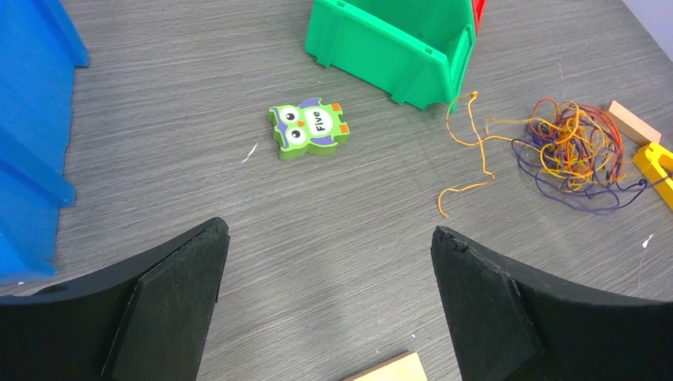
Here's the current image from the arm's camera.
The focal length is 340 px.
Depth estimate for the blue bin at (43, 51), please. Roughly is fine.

25cm

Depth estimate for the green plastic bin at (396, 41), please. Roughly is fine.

31cm

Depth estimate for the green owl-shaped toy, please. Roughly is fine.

32cm

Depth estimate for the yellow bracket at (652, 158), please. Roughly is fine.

42cm

